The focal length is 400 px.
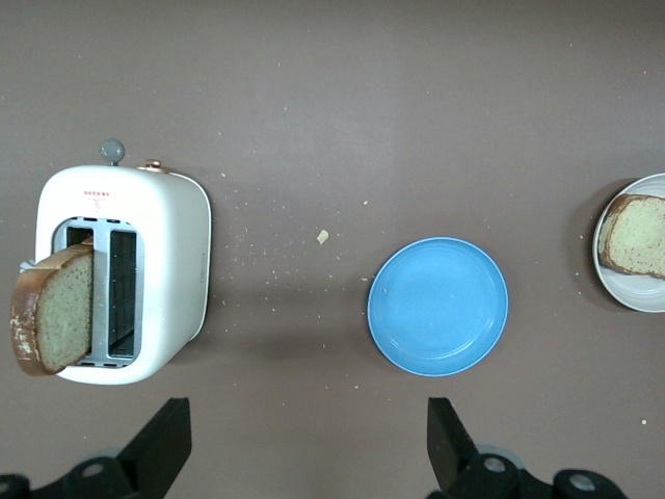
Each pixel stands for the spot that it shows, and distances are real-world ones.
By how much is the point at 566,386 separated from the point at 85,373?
641 mm

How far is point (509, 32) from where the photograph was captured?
540 millimetres

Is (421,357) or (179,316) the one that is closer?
(179,316)

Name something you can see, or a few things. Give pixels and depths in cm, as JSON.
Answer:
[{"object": "blue plate", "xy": [437, 306], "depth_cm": 57.5}]

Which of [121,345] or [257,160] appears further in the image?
[257,160]

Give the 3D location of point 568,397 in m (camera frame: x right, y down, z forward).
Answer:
(0.356, 0.219, 0.609)

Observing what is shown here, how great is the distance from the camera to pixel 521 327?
592 mm

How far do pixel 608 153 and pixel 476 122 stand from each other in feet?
0.650

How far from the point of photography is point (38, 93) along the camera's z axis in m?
0.519

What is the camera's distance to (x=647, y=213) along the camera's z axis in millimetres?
542

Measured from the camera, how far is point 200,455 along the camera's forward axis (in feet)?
1.941

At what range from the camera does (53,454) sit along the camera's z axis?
58.0 centimetres

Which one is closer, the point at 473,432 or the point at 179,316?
the point at 179,316

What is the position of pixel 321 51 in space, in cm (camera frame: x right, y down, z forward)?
(-1.9, -26.8, 53.0)

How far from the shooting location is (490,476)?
99mm

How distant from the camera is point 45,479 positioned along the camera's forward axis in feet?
1.915

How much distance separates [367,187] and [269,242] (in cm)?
15.5

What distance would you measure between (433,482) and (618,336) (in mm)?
358
